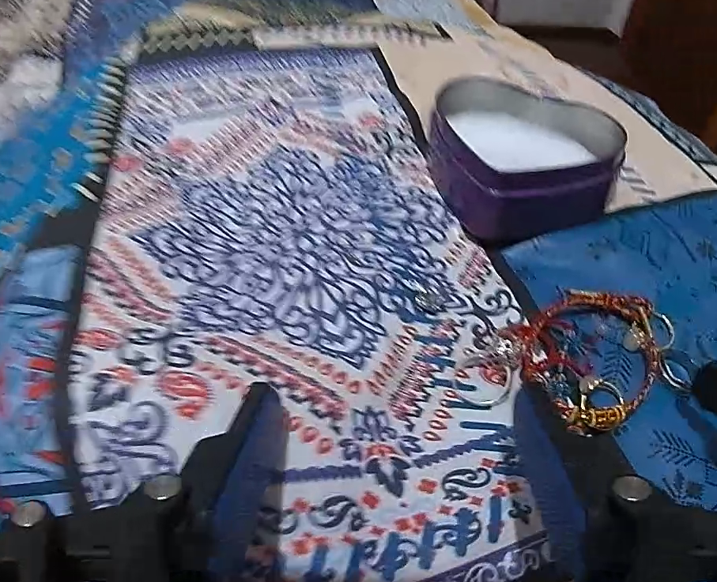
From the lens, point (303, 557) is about 0.107 meters away.
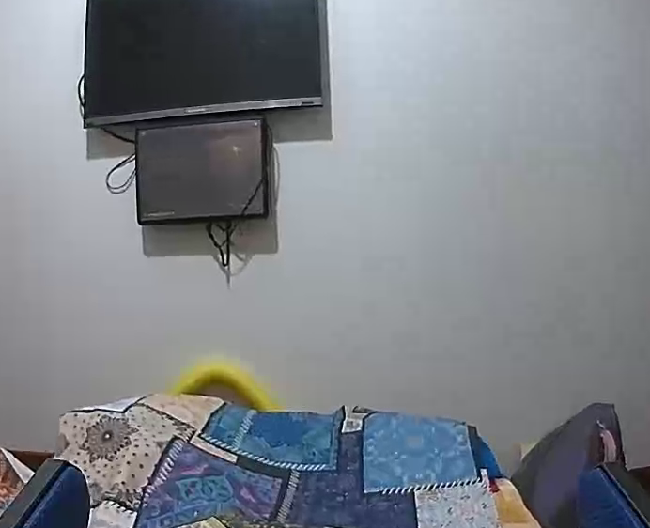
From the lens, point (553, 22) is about 1.624 meters away.
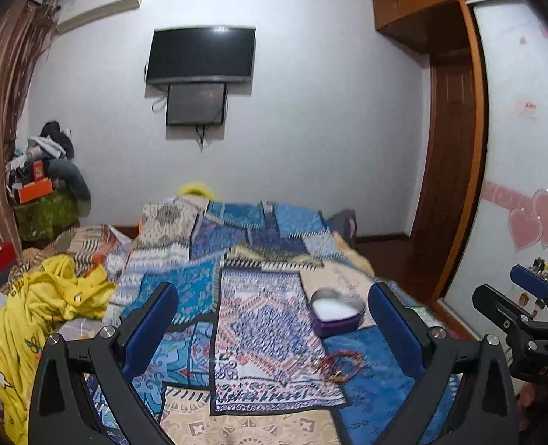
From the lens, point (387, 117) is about 1.660 meters away.
